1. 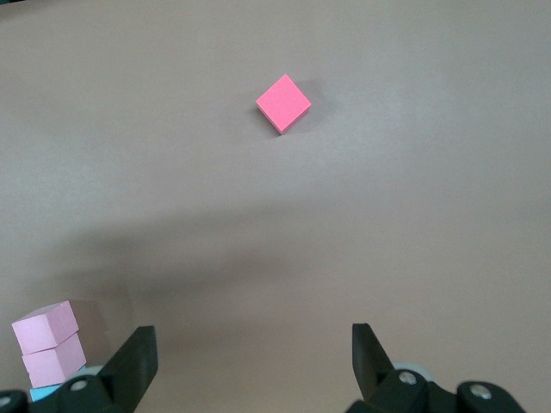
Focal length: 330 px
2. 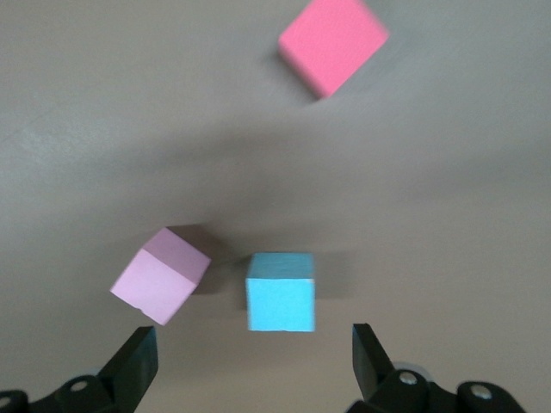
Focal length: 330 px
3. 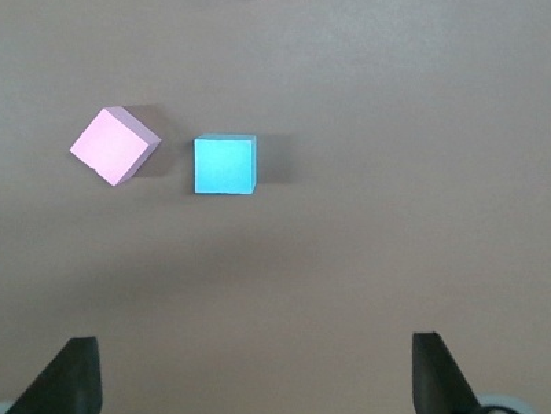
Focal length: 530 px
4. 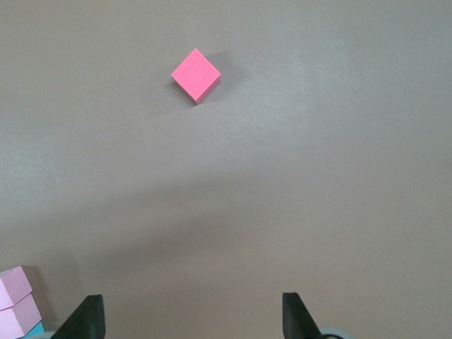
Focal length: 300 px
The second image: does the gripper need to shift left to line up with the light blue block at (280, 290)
no
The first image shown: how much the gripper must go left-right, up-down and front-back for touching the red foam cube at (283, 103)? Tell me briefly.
Head 0.9 inches right, 6.9 inches up and 13.6 inches forward.
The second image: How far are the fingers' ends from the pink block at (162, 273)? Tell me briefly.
Distance is 6.9 inches.
